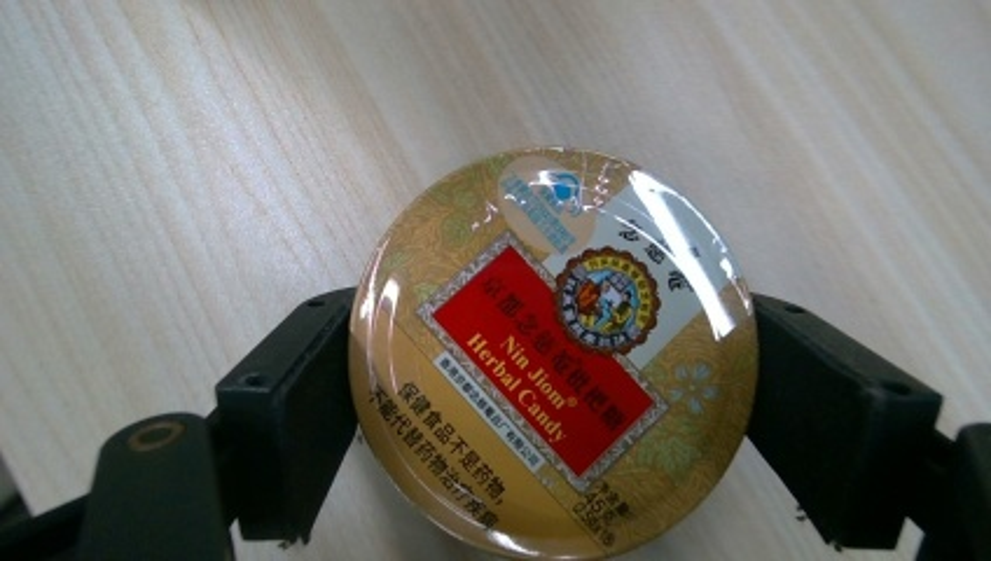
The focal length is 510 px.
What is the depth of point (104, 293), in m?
0.11
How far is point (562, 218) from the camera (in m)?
0.07
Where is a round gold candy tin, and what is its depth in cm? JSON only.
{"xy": [555, 330], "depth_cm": 8.9}
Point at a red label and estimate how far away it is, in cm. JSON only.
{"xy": [566, 384], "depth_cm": 8.9}
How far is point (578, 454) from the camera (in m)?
0.09
